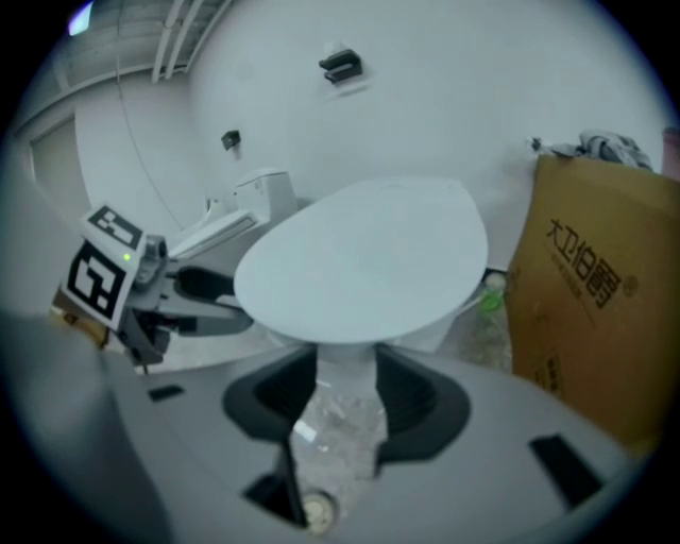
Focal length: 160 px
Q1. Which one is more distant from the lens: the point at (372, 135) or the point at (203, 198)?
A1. The point at (203, 198).

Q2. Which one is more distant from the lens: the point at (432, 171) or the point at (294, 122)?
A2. The point at (294, 122).

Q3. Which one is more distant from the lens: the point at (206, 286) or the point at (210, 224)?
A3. The point at (210, 224).

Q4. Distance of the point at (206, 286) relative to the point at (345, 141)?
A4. 0.875 m.

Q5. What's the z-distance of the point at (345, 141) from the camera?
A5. 0.697 m.

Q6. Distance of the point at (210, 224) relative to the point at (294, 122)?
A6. 0.791 m.

